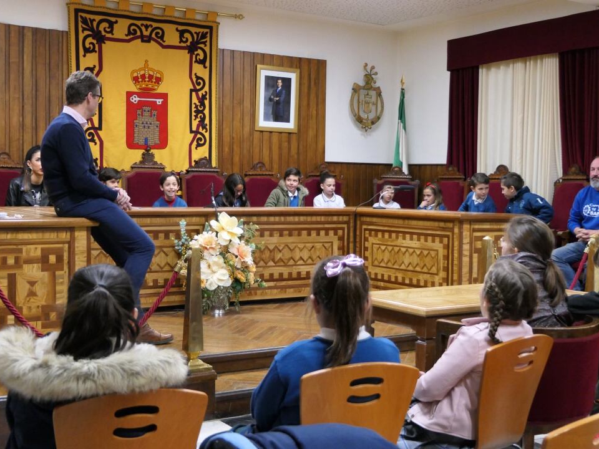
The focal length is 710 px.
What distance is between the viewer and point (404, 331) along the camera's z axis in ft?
16.1

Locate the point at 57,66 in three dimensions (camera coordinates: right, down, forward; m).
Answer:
(-2.69, -1.76, 7.91)

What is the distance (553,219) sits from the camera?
25.2ft

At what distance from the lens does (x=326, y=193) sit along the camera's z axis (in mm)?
7393

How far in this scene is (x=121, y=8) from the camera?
809cm

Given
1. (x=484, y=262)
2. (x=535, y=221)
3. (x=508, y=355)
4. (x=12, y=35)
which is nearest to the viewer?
(x=508, y=355)

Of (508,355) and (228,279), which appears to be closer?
(508,355)

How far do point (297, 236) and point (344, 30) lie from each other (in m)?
4.88

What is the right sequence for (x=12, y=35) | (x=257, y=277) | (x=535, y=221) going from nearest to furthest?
(x=535, y=221)
(x=257, y=277)
(x=12, y=35)

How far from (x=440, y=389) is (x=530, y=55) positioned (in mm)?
6780

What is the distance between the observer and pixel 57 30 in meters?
7.87

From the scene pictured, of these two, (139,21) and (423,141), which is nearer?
(139,21)

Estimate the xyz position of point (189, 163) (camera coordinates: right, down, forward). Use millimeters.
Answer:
(-1339, -744, 8697)

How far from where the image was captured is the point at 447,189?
29.3ft

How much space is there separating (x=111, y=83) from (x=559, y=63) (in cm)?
511

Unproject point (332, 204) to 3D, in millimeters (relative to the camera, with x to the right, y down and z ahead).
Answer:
(345, -209, 7330)

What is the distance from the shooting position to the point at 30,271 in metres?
3.62

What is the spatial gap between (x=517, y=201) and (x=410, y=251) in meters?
1.43

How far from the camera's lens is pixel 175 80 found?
8.58m

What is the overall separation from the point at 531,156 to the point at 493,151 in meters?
0.60

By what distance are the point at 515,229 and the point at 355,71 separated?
7.12 m

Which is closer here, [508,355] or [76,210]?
[508,355]

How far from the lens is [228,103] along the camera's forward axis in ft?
29.5
